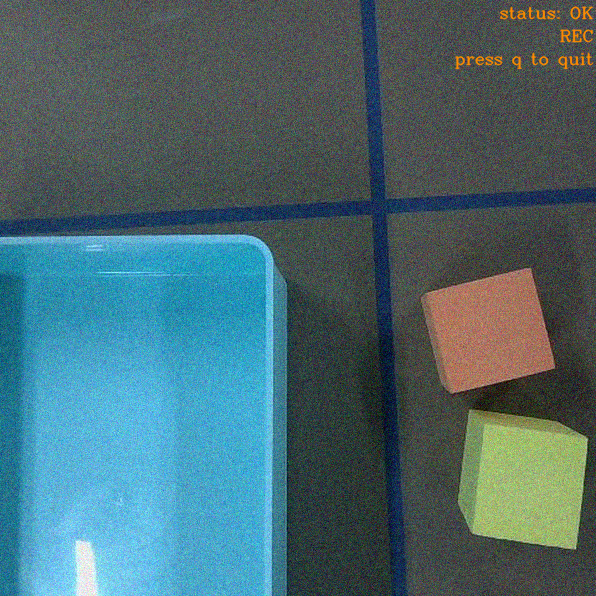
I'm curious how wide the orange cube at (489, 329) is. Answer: A gripper closing on the orange cube at (489, 329) needs an opening of about 0.066 m.
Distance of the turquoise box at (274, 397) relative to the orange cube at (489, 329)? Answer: Taking depth into account, the orange cube at (489, 329) and the turquoise box at (274, 397) are 0.129 m apart.
